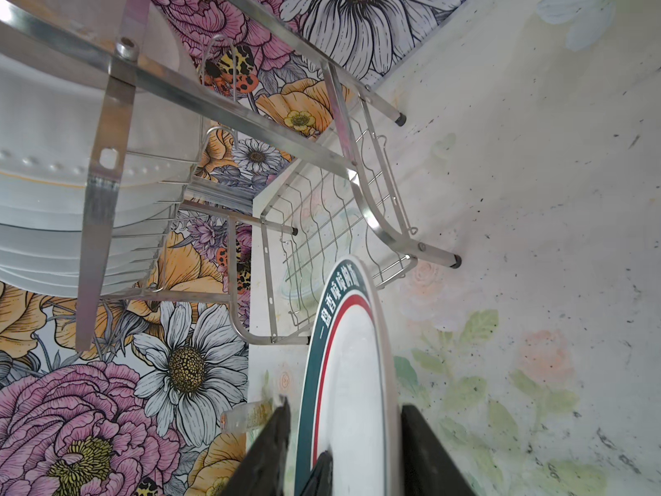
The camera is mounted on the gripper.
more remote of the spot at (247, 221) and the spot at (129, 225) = spot at (247, 221)
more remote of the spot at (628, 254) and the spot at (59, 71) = spot at (628, 254)
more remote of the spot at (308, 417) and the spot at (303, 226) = spot at (303, 226)
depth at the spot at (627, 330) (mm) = 211
